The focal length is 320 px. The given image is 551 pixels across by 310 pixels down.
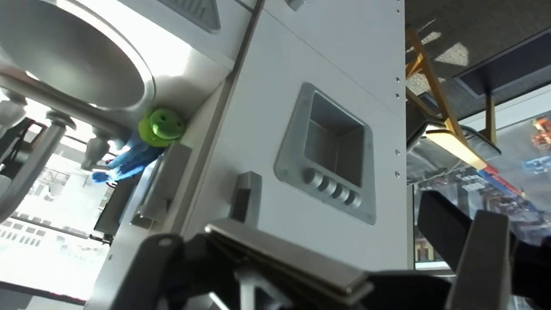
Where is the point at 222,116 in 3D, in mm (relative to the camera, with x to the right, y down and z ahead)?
(-45, -34, 262)

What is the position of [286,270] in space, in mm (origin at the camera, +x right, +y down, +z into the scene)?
(3, 31, 87)

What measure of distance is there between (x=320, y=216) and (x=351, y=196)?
4.1 cm

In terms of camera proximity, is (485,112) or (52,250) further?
(52,250)

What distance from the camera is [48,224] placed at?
13.724 ft

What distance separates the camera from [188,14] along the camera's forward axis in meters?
0.28

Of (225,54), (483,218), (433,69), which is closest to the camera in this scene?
(483,218)

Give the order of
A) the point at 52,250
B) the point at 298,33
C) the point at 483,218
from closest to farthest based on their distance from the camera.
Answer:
1. the point at 483,218
2. the point at 298,33
3. the point at 52,250

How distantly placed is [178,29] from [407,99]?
5.255 ft

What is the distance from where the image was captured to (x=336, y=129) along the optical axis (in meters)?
0.38

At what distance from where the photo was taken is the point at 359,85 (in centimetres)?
40.1

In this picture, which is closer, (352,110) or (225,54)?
(225,54)

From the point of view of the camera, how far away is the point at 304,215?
10.78 inches

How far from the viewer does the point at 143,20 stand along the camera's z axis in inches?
10.14

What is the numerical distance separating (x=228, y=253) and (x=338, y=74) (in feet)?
1.05

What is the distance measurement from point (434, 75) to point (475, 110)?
2.017ft

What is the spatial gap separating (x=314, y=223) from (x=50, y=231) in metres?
4.99

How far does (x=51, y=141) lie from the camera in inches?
15.01

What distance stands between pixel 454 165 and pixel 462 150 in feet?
1.04

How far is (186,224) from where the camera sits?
0.690 ft

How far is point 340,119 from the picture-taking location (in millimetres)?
367

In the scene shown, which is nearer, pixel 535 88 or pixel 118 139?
pixel 118 139

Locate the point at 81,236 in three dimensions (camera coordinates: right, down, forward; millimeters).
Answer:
(-2674, 1091, 4317)
